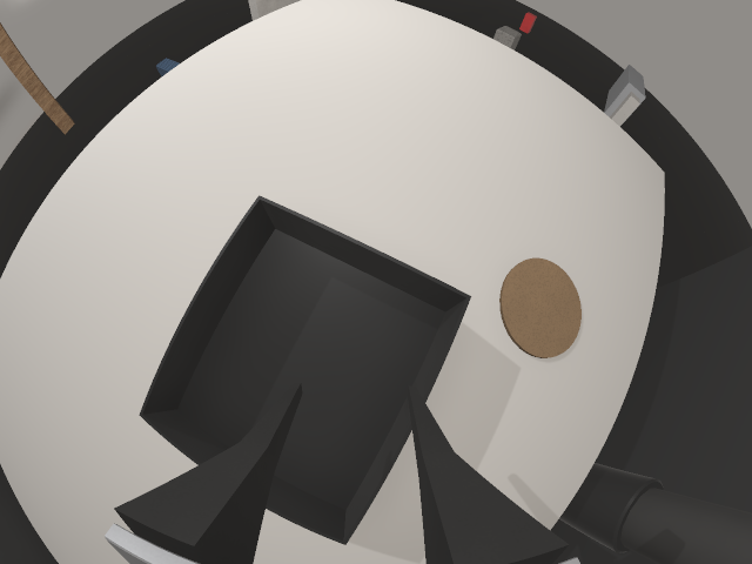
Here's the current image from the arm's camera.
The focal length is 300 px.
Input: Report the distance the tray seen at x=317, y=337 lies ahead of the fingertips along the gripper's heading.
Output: About 7.6 centimeters.
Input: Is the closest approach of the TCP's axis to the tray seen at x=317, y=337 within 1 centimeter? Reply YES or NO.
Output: NO.
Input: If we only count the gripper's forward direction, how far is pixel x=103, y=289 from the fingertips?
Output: About 7.9 centimeters.
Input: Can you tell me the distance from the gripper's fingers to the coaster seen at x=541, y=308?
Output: About 17.5 centimeters.
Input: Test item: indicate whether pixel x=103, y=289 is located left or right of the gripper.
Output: Left.
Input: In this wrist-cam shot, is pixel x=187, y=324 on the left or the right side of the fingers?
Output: Left.
